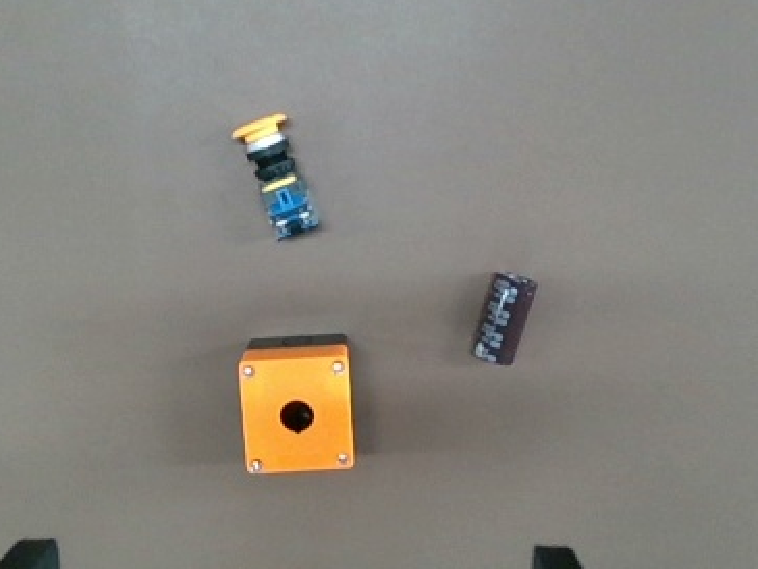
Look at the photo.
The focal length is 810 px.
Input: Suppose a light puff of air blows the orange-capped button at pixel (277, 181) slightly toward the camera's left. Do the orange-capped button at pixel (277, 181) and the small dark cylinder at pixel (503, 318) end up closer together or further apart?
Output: further apart
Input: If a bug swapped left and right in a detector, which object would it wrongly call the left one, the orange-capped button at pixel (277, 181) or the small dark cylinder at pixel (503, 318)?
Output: the small dark cylinder
